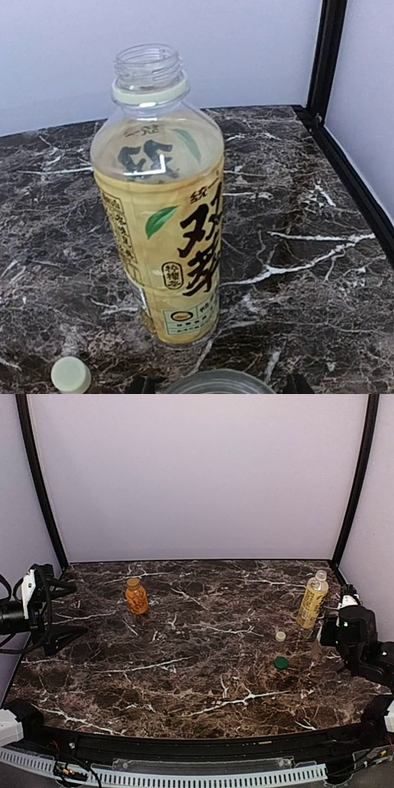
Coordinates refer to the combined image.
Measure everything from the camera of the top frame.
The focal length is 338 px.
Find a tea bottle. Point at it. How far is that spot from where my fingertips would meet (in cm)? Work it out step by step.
Where the fingertips would meet: at (219, 390), depth ≈ 9.4 cm
Tea bottle: at (164, 228), depth ≈ 14.7 cm
Forward = object depth − fingertip depth = 14.7 − 9.4 = 5.3 cm
Right of the fingertips ≈ -2.4 cm
Down from the fingertips ≈ -4.8 cm
Distance = √(forward² + right² + down²) = √(5.3² + (-2.4)² + (-4.8)²) = 7.5 cm
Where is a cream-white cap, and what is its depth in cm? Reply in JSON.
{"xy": [70, 373], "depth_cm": 22.0}
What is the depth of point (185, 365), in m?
0.241
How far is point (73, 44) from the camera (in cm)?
43.5
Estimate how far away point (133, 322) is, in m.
0.266
